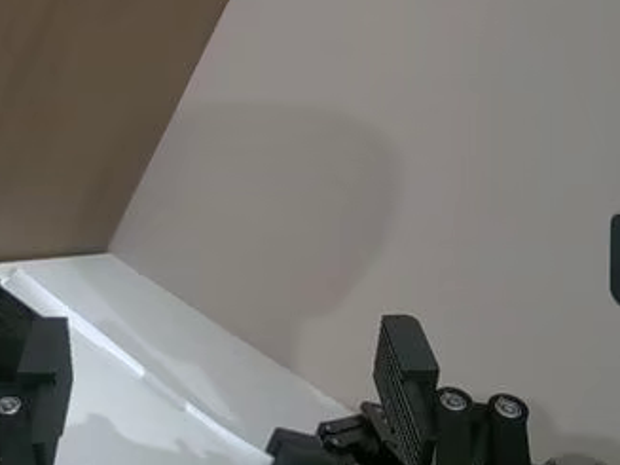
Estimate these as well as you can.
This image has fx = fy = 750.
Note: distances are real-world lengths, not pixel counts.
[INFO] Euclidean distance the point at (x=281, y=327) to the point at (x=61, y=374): 67.5cm
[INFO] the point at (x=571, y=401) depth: 76.2cm
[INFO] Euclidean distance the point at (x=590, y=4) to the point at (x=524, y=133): 13.1cm
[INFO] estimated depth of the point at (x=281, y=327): 82.2cm
